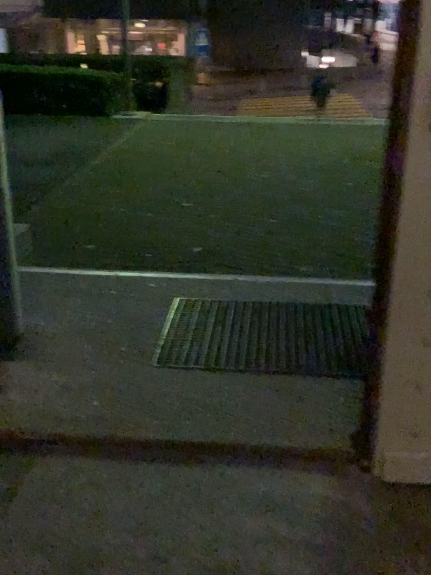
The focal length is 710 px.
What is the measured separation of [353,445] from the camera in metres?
2.26

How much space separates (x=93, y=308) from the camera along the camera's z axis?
3.35 meters

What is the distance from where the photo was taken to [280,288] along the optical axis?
3.60m

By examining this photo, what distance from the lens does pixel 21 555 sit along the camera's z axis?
1.86m

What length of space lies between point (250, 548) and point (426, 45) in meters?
1.35

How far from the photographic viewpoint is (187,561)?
6.06 feet

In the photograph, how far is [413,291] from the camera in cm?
194

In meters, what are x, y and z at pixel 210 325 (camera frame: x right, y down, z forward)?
(-0.02, 0.17, 3.17)

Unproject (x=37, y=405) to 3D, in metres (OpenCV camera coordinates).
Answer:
(-0.62, 0.41, 2.50)

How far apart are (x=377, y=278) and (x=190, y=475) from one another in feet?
2.66

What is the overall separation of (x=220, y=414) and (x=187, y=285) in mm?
1316

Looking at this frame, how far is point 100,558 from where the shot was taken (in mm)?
1852

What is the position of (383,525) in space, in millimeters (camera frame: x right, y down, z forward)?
(465, 655, 1985)

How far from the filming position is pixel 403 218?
1877 millimetres

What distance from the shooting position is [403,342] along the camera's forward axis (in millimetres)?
1996

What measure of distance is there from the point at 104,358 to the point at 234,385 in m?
0.56
